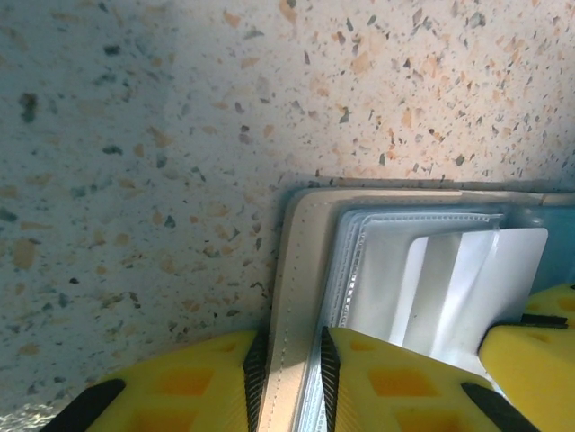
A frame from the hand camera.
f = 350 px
The distance between the lens and the spot at pixel <153, 108> is 6.1cm.
The distance between the camera and the spot at pixel <284, 390> comes out to 9.7cm.
Of the card holder at <301, 244> and the white credit card at <503, 271>, the more remote from the camera is the white credit card.
Between the spot at pixel <101, 237> and the spot at pixel <552, 382>, the more distant from the lens is the spot at pixel <552, 382>.
Along the camera's viewing axis, the spot at pixel <314, 112> is 7.5cm out.
The camera is separated from the spot at pixel <234, 181> by 7.3cm.
The range from the camera to the spot at pixel <335, 321> is 9.2cm.
